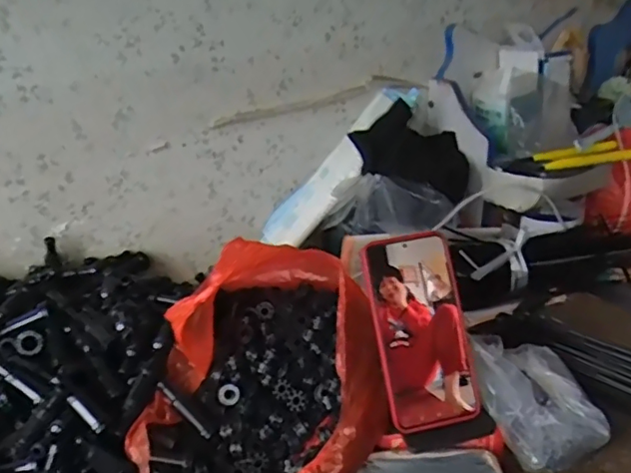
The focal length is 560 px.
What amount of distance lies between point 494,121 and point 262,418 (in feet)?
2.141

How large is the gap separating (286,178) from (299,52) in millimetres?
177

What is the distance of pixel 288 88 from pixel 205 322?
1.257ft

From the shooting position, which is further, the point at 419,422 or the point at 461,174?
the point at 461,174

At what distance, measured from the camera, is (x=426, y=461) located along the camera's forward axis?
48.0cm

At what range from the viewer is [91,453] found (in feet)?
1.522

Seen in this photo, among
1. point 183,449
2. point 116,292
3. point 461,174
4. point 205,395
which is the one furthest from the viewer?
point 461,174

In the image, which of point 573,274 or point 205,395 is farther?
point 573,274

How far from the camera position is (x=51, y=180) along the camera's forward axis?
642 mm

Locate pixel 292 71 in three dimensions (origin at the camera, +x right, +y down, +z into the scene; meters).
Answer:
(-0.032, -0.224, 0.763)

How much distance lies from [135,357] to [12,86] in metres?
0.315

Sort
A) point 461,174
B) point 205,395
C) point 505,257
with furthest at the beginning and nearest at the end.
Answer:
point 461,174 > point 505,257 > point 205,395

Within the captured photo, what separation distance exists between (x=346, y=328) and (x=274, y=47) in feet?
1.345

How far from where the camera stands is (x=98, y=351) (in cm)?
53.3

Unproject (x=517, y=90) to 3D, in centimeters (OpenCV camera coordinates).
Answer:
(32.2, -23.3, 89.8)

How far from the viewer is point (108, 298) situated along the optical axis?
2.008ft

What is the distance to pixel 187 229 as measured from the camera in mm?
771

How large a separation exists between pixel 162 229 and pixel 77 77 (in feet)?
0.708

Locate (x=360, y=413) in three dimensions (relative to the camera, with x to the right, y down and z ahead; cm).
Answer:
(3.8, 14.8, 47.0)

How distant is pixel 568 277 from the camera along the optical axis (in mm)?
774

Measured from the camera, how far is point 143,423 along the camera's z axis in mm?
480

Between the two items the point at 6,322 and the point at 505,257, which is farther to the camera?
the point at 505,257

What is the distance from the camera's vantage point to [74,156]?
648 mm
